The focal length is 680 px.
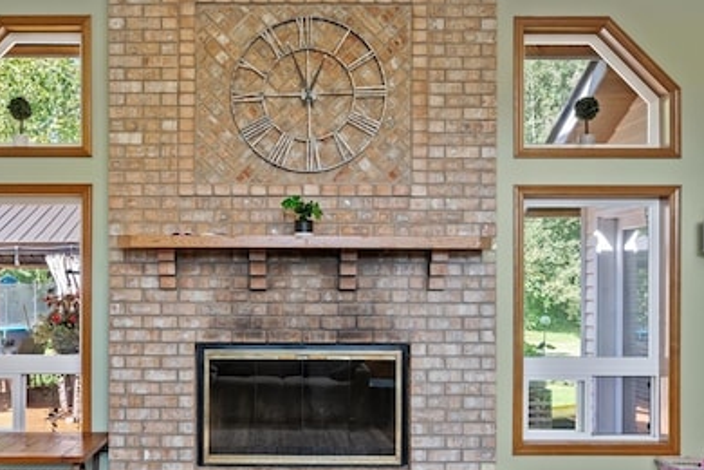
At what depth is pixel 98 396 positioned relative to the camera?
362cm

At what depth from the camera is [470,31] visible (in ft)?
12.7

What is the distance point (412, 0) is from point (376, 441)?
2.40 meters

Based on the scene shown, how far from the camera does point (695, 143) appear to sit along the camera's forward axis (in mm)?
4063

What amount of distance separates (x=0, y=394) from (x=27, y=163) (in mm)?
1338

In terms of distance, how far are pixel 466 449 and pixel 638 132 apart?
2100 mm

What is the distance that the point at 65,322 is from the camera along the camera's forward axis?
3751mm

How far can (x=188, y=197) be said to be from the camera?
144 inches

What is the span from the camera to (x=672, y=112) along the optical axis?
4080mm

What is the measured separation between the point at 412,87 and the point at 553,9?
3.05 ft

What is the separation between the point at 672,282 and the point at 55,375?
3.54m

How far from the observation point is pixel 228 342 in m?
3.62

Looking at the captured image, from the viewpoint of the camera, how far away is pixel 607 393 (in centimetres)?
406

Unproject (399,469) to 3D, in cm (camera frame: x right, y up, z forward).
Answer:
(26, -126, 364)

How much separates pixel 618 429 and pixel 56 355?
3269mm

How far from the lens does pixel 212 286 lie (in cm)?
364

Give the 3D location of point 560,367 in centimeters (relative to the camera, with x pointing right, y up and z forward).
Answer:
(119, -77, 401)

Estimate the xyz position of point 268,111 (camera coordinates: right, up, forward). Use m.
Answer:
(-0.47, 0.67, 3.75)
